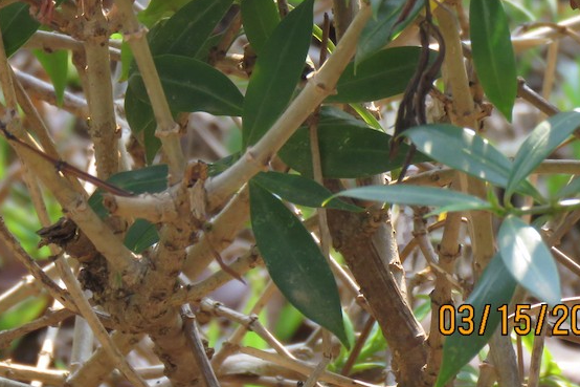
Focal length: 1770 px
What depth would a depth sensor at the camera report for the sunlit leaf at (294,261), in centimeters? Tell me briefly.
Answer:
I'd say 84.0 centimeters.
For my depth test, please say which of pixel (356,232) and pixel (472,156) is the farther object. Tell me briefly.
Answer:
Pixel (356,232) is deeper.
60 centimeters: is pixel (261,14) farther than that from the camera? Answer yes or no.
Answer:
Yes
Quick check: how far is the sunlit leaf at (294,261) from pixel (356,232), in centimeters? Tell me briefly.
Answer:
I'd say 13.2 centimeters.
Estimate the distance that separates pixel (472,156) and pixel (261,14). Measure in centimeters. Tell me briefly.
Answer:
That's roughly 21.2 centimeters.
